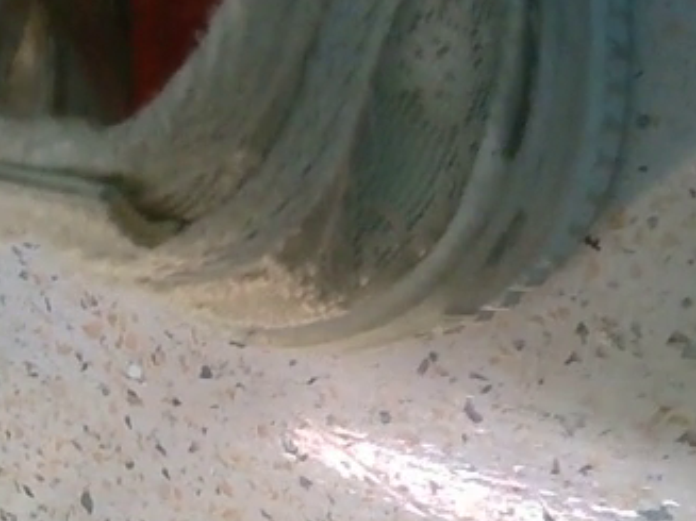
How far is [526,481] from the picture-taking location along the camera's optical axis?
0.141 meters

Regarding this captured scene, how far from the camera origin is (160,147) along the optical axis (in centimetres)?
6.5

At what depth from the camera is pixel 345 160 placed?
0.080m

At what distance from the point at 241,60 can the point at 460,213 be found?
0.035 meters

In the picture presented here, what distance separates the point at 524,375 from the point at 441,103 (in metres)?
0.066

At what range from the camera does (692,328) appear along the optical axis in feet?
0.413

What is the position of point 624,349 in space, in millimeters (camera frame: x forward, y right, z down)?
(131, 44, 14)

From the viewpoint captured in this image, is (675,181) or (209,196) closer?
(209,196)

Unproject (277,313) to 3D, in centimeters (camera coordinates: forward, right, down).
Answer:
(9.2, -0.8, 0.6)

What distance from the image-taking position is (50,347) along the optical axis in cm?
19.0

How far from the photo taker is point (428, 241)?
93 mm

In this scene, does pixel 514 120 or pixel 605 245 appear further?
pixel 605 245

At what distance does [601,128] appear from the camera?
0.392 feet

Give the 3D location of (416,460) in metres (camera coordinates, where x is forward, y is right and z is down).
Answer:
(0.150, 0.012, 0.037)

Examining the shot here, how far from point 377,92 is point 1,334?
5.74 inches

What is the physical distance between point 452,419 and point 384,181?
0.231 feet

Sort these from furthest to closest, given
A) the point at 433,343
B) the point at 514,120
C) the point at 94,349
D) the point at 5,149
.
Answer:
the point at 94,349 > the point at 433,343 > the point at 514,120 > the point at 5,149

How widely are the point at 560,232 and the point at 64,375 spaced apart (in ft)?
0.393

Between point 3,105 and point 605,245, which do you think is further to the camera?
point 605,245

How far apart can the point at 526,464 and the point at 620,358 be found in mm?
25

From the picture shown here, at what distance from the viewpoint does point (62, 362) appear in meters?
0.189

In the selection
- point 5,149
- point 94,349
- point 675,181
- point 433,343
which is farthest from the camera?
point 94,349

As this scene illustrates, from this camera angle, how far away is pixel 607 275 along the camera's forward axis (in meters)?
0.131
